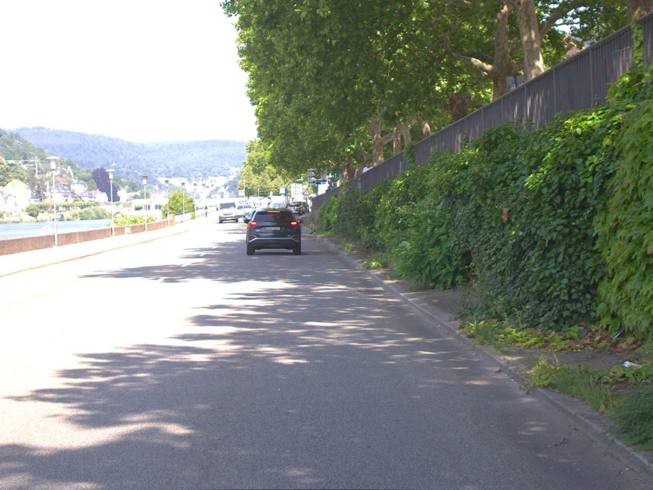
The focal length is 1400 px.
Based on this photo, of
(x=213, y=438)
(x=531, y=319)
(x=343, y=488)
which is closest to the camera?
(x=343, y=488)

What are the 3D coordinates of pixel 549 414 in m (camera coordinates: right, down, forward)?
(1.50, 1.13, 9.48)

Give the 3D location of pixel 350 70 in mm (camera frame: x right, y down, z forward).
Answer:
(813, -5810, 46732)

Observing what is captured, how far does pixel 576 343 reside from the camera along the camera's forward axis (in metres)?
12.6

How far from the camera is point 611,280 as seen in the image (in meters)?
13.6

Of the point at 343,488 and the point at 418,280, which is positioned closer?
the point at 343,488

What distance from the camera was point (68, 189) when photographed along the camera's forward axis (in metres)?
62.3

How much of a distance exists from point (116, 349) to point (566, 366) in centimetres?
467

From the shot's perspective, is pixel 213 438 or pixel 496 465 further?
pixel 213 438

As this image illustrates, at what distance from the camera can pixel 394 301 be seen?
19.5 meters

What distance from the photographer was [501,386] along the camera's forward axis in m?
10.7

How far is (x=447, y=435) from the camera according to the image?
8569mm

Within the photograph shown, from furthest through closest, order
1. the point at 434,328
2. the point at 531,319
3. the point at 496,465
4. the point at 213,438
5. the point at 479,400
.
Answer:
the point at 434,328 > the point at 531,319 > the point at 479,400 > the point at 213,438 > the point at 496,465

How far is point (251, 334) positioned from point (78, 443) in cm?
637

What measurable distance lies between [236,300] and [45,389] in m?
9.37

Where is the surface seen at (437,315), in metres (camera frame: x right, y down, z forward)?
(1.34, 0.85, 17.02)

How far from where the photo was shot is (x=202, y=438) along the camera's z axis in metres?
8.41

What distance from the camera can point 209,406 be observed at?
31.9ft

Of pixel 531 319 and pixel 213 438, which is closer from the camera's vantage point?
pixel 213 438

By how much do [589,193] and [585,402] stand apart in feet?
13.9

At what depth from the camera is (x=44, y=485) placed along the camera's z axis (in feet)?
23.2

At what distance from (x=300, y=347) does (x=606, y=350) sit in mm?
2970

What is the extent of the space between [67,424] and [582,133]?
245 inches
